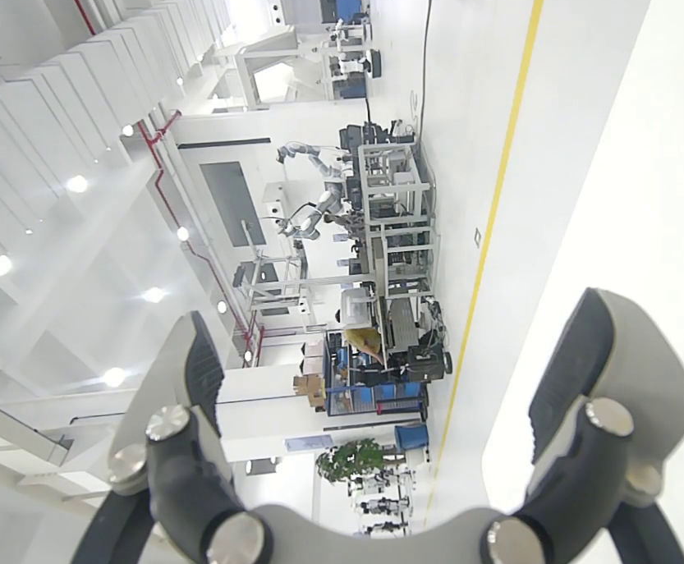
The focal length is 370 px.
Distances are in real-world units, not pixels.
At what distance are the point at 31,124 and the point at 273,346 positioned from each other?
481.6 centimetres

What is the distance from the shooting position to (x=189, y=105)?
6.79 metres

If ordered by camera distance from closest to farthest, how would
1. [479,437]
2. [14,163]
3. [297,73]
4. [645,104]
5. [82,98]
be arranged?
[645,104] → [479,437] → [14,163] → [82,98] → [297,73]

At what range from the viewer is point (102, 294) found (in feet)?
17.27

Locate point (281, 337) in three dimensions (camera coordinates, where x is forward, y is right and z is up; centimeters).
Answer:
(741.3, -114.7, -109.9)

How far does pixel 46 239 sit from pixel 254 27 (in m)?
4.76

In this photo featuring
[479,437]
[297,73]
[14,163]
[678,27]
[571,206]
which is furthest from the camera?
[297,73]

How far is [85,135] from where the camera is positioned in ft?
14.15

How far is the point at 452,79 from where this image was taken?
2.95 metres

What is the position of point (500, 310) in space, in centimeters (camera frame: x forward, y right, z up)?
(242.5, 111.0, -20.1)

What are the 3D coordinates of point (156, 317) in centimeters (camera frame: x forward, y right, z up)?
(608.4, -287.3, -56.4)

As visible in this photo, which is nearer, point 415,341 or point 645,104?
point 645,104

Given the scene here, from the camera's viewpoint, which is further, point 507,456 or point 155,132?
point 155,132

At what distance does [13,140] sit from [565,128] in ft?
14.58

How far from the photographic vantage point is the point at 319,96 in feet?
20.84

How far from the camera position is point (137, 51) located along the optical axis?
16.474ft

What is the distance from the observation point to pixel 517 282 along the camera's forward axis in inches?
83.11

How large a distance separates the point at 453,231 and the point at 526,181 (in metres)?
1.49

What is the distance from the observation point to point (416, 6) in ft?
12.28

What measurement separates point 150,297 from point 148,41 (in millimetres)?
3548

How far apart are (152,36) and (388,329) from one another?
197.16 inches

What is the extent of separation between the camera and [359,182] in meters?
4.18

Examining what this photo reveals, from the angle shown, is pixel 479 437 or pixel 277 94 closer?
pixel 479 437
